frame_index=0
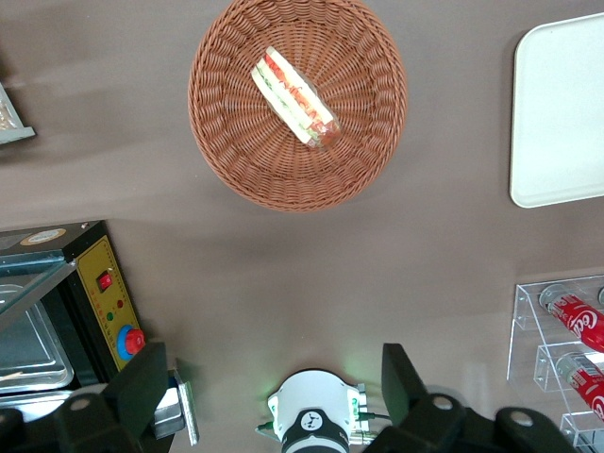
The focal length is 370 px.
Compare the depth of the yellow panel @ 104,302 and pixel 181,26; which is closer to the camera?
pixel 181,26
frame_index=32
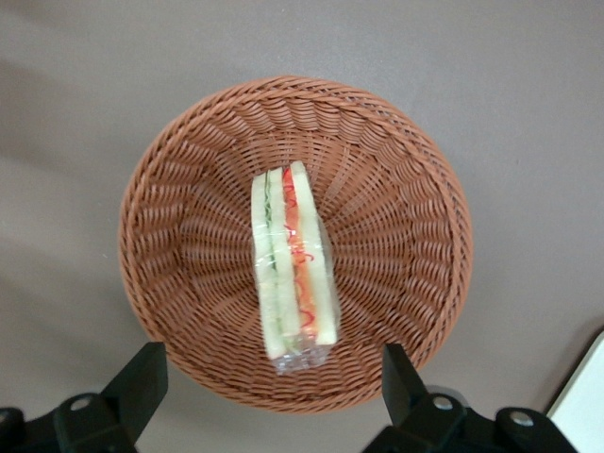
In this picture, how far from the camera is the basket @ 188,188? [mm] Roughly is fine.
331
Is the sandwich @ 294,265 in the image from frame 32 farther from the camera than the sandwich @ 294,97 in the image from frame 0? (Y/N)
N.
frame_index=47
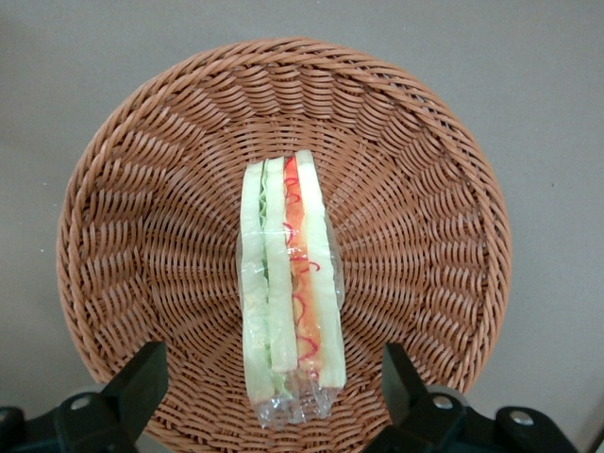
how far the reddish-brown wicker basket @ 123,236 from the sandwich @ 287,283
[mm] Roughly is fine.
144
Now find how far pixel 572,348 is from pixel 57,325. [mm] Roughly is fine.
426
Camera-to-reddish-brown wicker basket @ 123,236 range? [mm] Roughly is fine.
261
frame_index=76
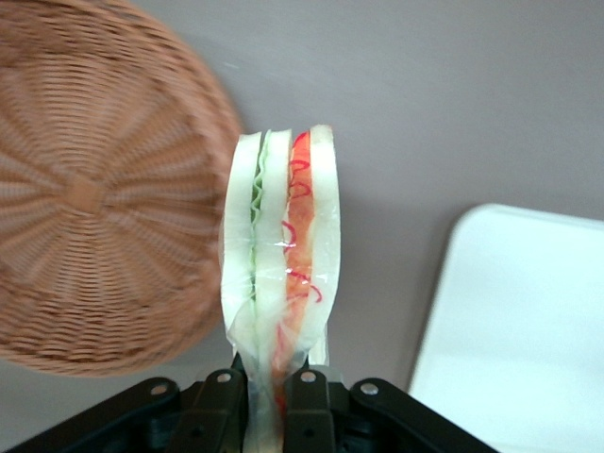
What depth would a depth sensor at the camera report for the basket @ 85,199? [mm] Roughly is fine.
305
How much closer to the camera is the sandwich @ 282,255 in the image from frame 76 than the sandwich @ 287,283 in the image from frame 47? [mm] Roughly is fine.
44
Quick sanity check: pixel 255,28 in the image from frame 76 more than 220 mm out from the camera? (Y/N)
Y.
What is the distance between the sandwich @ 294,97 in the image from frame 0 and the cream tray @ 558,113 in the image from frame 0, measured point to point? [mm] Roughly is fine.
405
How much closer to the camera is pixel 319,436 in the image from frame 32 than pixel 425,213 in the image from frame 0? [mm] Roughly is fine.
193
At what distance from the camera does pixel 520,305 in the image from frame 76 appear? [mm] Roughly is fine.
343
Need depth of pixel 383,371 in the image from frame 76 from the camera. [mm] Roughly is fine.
363
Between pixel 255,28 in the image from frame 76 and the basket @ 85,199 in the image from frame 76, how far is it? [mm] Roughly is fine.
197
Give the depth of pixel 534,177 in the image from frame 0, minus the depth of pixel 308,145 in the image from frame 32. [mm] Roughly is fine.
265
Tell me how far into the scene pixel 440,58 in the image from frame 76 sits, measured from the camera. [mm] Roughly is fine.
291
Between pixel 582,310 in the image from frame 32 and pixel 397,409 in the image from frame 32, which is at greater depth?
pixel 582,310 in the image from frame 32
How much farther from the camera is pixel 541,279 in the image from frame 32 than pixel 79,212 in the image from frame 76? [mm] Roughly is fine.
46
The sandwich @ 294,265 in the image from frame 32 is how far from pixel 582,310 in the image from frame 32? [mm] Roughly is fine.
307
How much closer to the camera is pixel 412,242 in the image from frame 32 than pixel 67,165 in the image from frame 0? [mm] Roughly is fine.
236
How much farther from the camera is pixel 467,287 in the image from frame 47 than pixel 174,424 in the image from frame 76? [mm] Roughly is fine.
146
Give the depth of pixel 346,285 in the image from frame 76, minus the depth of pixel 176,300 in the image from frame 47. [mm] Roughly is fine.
61
